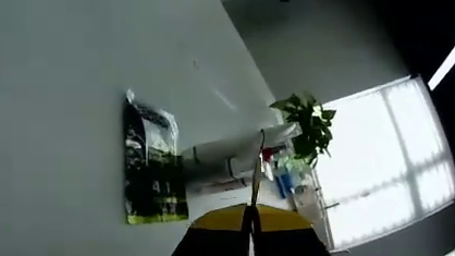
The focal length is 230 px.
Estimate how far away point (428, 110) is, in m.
2.178
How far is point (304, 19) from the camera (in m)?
2.972
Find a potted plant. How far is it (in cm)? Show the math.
Pixel: (305, 111)
Opposite edges: (295, 93), (323, 151)
Apparent size = sqrt((323 - 295)**2 + (151 - 93)**2) = 64 px
Real size ~ 35.3 cm
Depth = focal length * real size / apparent size = 230 * 35.3 / 64 = 126.9 cm
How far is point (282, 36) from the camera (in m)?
2.964
